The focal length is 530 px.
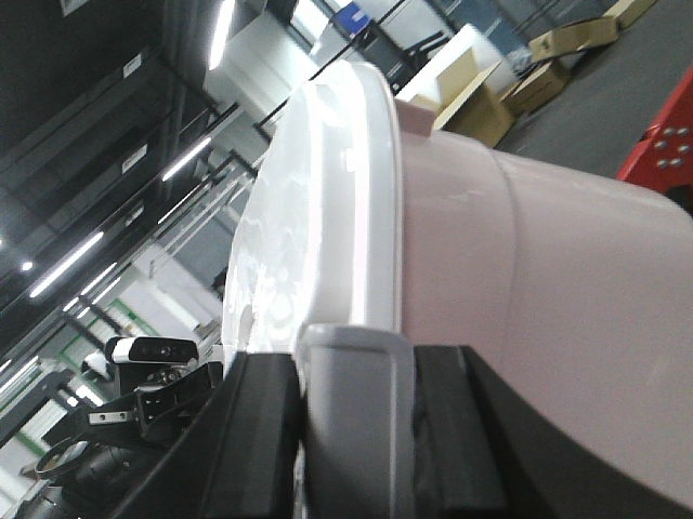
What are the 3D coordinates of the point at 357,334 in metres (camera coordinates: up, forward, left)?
(-0.016, 0.093, -0.003)

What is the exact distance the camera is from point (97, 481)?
415 millimetres

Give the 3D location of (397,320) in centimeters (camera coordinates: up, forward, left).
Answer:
(-1.4, 9.9, -1.0)

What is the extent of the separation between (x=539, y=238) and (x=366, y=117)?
56 mm

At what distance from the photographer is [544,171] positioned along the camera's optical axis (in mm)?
181

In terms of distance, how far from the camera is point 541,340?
12.7 centimetres

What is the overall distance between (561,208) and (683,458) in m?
0.07

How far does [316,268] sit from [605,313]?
76 mm

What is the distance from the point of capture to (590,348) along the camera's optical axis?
0.429 feet

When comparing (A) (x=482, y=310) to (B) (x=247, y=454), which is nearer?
(B) (x=247, y=454)

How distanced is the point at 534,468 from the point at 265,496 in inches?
1.36

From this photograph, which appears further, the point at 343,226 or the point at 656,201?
the point at 656,201

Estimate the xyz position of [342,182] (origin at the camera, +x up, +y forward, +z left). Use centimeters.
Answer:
(1.3, 11.5, 0.0)

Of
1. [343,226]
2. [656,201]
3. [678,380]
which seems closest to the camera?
[343,226]

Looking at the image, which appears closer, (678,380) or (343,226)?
(343,226)

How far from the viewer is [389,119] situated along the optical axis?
122mm

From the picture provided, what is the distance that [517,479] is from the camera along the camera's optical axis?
7.1cm

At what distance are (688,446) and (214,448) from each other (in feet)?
0.46

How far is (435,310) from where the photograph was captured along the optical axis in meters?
0.12

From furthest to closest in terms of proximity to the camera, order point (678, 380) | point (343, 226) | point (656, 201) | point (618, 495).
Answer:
point (656, 201) → point (678, 380) → point (343, 226) → point (618, 495)

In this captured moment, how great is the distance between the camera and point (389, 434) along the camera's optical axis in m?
0.09

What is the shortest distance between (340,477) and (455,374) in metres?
0.03

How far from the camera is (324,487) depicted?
94 millimetres
